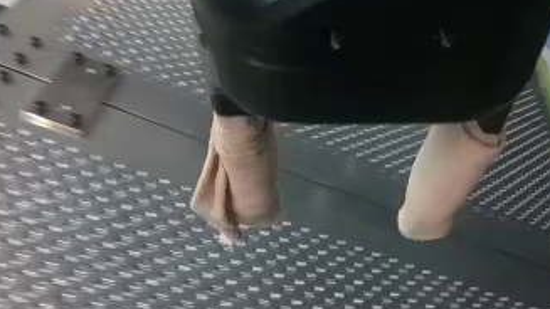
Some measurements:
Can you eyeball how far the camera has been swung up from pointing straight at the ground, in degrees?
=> 49°
